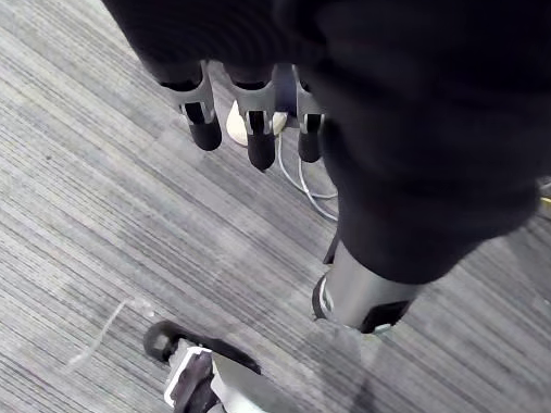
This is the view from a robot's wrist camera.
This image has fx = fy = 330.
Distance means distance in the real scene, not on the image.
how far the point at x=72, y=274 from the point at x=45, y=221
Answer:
9.5 centimetres
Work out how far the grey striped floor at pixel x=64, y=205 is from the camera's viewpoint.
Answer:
56.2 centimetres
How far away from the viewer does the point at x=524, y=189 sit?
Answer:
6.4 centimetres
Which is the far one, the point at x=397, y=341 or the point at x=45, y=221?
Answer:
the point at x=397, y=341
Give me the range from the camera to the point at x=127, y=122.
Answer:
60.2 centimetres
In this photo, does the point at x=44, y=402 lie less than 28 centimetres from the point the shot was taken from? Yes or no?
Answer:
no
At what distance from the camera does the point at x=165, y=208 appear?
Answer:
59.1 centimetres
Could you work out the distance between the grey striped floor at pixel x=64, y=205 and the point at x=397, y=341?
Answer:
65.3 centimetres
